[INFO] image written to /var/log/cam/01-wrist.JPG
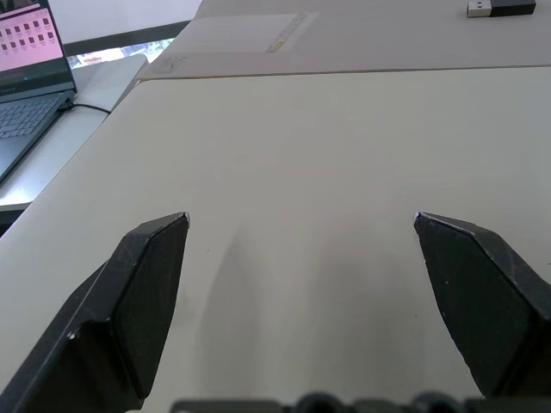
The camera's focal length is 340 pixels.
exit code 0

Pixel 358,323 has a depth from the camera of 102mm.
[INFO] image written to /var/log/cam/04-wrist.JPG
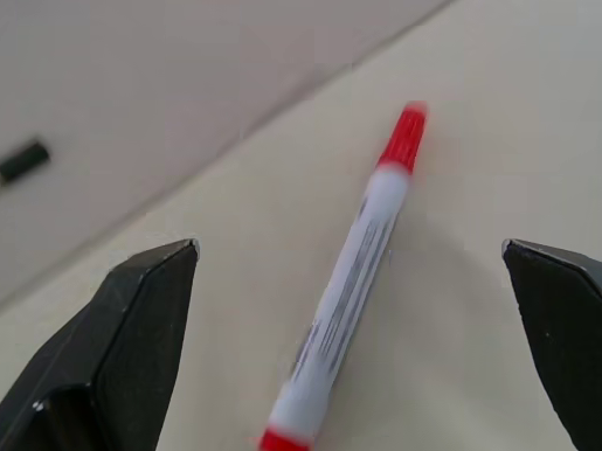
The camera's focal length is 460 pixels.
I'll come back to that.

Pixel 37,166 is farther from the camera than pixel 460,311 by 69mm.
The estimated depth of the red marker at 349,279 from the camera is 148mm.
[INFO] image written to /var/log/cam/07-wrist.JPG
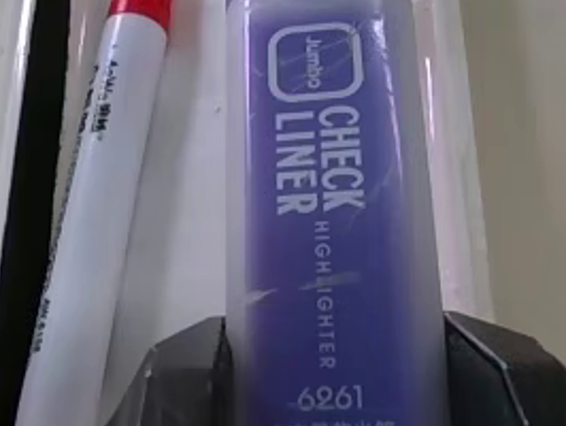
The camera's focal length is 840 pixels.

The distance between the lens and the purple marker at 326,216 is 91mm.
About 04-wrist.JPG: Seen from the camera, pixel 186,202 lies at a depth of 184mm.
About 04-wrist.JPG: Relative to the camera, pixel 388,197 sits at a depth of 163mm.
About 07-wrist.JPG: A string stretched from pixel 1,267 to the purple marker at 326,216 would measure 90mm.
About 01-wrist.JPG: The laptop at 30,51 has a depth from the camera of 567mm.
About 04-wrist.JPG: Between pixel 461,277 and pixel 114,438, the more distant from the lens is pixel 461,277.
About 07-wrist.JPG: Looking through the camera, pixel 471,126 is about 156mm away.
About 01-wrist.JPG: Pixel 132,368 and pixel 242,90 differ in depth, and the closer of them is pixel 132,368.
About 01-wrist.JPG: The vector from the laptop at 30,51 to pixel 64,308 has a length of 688mm.
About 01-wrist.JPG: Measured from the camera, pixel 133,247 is 72mm away.
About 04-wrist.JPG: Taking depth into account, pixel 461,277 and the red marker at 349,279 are 36mm apart.
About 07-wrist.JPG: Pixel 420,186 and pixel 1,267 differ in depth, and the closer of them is pixel 420,186.
